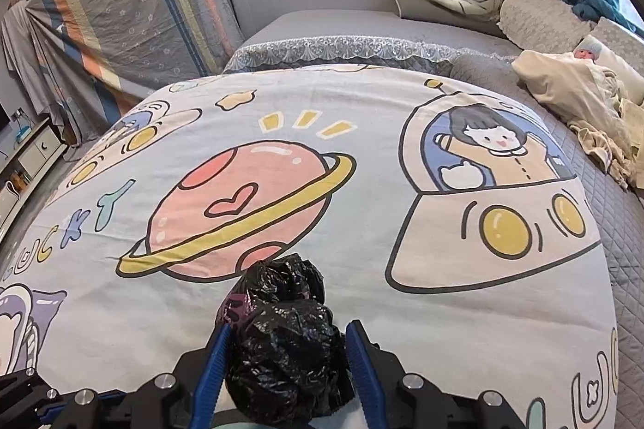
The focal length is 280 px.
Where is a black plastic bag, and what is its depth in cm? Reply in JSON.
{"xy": [288, 365], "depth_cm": 10.2}
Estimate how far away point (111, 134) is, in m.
0.39
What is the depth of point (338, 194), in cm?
21.0
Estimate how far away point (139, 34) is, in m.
1.21
